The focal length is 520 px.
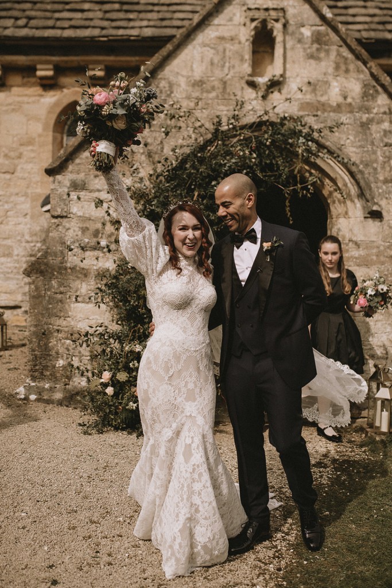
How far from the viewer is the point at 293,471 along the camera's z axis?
3.36 metres

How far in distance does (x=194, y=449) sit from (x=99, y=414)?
297 cm

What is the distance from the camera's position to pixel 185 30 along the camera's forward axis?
625 centimetres

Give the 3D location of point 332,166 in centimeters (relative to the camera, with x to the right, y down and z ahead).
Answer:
(167, -156, 634)

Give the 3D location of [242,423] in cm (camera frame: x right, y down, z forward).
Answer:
(31, 87, 348)

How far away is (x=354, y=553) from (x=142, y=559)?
1356mm

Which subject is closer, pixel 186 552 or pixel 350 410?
pixel 186 552

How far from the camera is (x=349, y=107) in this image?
633 centimetres

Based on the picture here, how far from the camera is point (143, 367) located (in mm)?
3426

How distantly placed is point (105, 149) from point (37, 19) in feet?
23.9

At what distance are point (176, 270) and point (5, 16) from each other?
7.78m

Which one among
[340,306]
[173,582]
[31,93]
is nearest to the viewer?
[173,582]

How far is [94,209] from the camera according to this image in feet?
20.8

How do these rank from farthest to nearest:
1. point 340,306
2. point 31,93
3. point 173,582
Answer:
point 31,93
point 340,306
point 173,582

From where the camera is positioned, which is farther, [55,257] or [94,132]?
[55,257]

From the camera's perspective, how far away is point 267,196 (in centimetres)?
1005

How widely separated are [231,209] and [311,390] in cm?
183

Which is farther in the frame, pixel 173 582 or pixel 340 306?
pixel 340 306

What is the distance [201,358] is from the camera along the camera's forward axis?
3.37 metres

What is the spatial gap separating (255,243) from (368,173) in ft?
11.5

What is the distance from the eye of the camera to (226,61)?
20.7 ft

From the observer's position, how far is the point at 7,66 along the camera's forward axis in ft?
29.7

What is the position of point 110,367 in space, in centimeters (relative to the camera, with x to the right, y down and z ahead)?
(-97, 84, 589)
